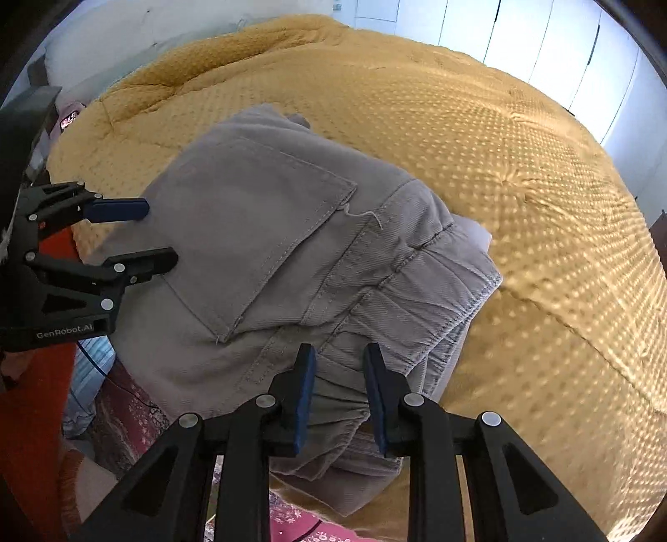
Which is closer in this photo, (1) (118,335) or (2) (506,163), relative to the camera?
(1) (118,335)

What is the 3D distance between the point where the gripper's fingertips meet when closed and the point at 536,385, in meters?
0.149

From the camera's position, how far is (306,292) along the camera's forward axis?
0.094 meters

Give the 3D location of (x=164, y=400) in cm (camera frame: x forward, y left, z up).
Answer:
(8.7, 7.7, -5.3)

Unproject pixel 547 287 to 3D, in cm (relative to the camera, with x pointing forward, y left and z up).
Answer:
(17.1, -19.1, -0.4)

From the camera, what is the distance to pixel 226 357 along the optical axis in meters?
0.091

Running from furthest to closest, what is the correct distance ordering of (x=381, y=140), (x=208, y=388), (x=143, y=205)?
(x=381, y=140) > (x=143, y=205) > (x=208, y=388)

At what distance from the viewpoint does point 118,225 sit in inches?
4.72

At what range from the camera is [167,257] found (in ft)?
0.333

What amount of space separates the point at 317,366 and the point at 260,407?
0.031 metres

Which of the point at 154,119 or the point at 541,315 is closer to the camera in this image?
the point at 541,315

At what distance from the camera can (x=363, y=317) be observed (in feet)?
0.305

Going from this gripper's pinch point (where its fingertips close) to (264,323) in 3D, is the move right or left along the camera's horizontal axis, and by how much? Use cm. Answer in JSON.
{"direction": "left", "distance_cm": 2.8}

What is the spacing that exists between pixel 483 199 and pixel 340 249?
0.721ft

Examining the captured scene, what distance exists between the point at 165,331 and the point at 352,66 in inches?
26.38

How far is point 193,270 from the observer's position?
4.04 inches

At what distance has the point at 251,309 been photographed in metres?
0.094

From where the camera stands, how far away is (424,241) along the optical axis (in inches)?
3.76

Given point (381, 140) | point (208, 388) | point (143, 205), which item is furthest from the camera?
point (381, 140)

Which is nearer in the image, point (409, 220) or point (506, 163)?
point (409, 220)

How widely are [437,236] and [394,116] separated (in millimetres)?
322

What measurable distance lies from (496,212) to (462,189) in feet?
0.143

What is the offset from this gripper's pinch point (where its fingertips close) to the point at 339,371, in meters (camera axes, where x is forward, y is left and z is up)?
(-0.037, -0.001, 0.003)

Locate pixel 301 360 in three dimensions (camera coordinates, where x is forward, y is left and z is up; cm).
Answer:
(8.4, 1.2, -2.6)

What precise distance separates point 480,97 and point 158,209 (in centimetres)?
68.5

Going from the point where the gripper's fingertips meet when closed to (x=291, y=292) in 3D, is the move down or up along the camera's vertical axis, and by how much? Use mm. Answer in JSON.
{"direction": "up", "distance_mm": 33}

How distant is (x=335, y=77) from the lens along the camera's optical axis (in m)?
0.399
